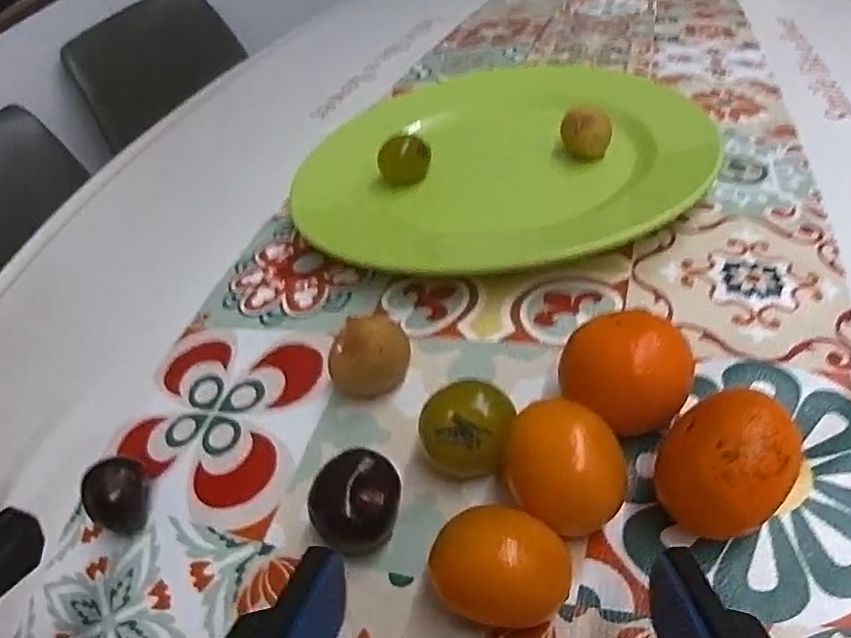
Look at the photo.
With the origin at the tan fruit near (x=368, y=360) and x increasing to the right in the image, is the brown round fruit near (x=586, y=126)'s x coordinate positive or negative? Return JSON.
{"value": "positive"}
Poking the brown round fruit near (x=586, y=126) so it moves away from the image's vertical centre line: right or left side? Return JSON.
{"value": "left"}
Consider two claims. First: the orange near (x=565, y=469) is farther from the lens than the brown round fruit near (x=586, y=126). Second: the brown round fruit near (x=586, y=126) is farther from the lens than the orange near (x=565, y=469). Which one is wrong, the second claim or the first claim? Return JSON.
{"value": "the first claim"}
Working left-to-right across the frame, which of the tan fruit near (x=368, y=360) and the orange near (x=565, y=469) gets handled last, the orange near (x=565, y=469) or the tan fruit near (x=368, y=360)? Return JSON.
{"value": "the orange"}
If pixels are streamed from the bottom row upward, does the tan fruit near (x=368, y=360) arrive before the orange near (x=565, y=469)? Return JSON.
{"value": "no"}
